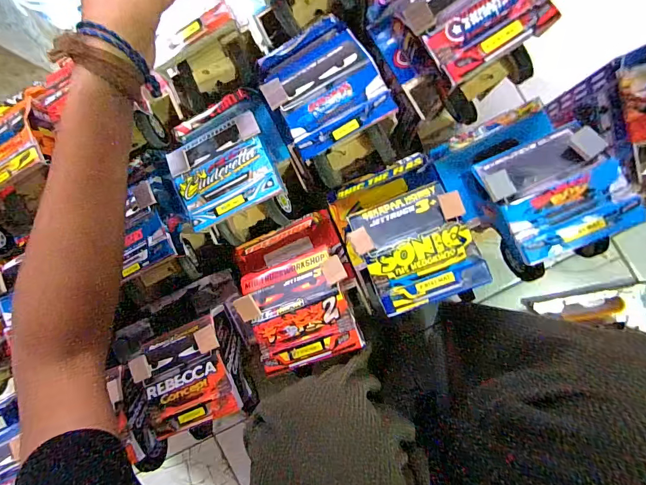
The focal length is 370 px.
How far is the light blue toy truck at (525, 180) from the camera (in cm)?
36.5
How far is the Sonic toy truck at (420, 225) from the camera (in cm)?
39.2
